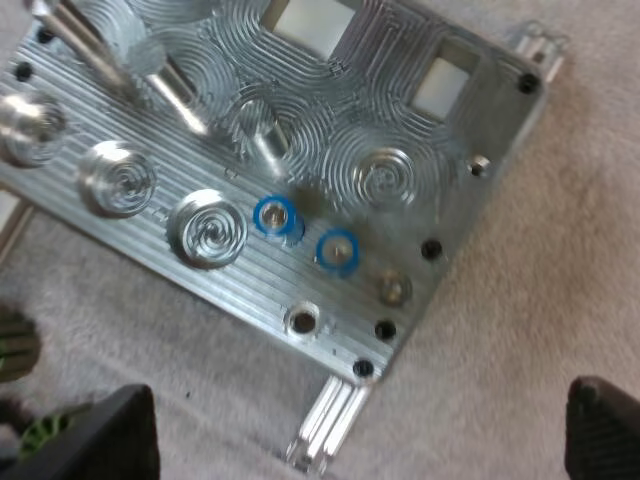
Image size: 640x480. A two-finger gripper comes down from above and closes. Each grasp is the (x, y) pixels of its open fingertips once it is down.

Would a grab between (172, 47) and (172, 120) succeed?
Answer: Yes

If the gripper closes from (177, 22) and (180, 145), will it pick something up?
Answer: Yes

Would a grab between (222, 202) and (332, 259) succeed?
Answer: Yes

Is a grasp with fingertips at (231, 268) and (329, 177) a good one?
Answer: Yes

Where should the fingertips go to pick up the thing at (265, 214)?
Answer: [[240, 219], [321, 225]]

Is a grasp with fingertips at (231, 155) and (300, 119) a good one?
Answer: Yes

